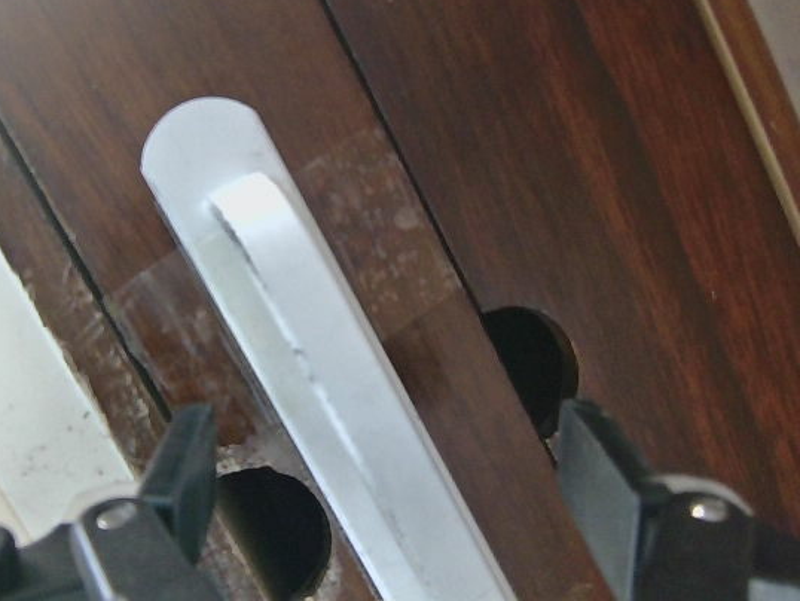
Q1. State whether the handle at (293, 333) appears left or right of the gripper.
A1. Left

